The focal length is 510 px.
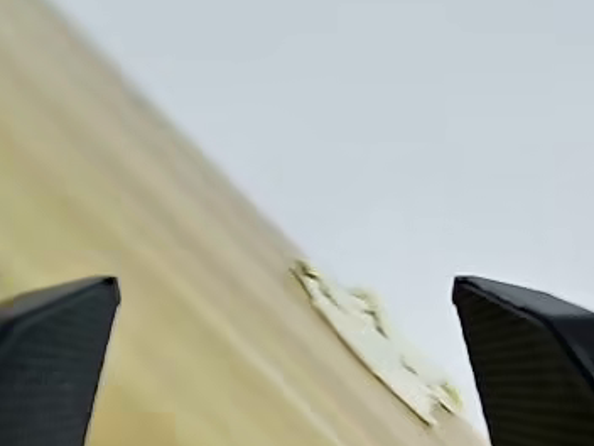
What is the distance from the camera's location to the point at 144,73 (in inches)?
24.97

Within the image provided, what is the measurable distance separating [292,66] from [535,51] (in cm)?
27.6

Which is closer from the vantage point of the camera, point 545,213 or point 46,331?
point 46,331

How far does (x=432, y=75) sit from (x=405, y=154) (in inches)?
3.74

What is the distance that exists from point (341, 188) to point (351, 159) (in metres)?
0.04

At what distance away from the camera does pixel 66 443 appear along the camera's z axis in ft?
0.25

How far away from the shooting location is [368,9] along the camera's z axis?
62.4cm

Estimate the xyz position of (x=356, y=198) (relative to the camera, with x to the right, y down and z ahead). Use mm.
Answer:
(73, -30, 653)

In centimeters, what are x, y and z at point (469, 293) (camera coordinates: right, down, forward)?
(3.0, 1.3, 9.5)

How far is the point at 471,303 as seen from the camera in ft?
0.31

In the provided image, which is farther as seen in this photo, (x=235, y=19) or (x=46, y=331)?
(x=235, y=19)

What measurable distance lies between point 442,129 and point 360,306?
0.23 meters

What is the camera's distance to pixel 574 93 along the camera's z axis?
647 millimetres

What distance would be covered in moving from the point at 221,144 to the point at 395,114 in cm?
21.4

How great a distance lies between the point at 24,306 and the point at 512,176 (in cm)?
65.8

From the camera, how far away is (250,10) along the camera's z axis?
24.49 inches

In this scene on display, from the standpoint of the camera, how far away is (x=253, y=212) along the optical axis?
649mm

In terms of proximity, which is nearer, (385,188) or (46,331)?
(46,331)

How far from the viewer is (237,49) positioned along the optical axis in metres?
0.63

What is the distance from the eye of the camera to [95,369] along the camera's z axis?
0.09m

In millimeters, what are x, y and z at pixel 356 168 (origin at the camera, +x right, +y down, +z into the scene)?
(72, -67, 650)
